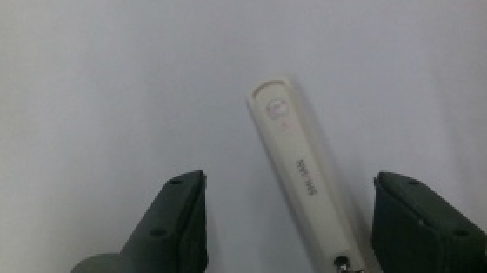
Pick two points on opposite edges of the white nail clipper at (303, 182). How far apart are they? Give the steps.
Physical size ≈ 1.4 cm
Endpoints: (287, 190), (327, 173)
Apparent size = √((327 − 287)² + (190 − 173)²) = 43 px
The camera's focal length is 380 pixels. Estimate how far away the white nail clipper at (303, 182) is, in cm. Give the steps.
Distance from the camera = focal length × physical size ÷ apparent size = 380 × 1.4 ÷ 43 = 12.4 cm
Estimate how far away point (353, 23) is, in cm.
13.0
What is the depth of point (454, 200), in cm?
12.1
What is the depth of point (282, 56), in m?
0.133
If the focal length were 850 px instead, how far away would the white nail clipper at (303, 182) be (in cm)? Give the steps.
Distance from the camera = focal length × physical size ÷ apparent size = 850 × 1.4 ÷ 43 = 27.7 cm
